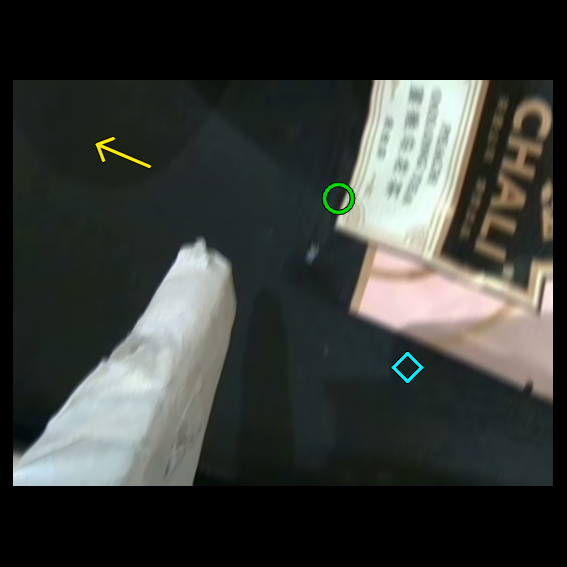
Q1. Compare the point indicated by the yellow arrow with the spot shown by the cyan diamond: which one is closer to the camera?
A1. The spot shown by the cyan diamond.

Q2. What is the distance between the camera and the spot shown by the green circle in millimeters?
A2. 150mm.

